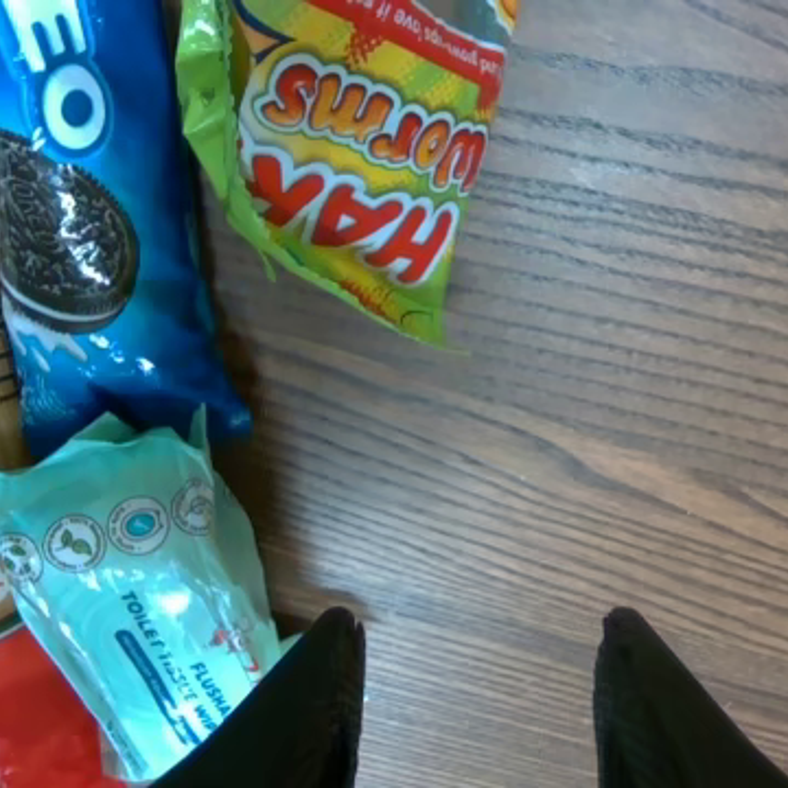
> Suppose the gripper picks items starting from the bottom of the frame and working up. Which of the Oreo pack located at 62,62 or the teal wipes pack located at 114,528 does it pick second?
The Oreo pack.
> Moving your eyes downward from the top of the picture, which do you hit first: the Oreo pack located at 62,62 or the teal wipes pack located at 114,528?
The Oreo pack.
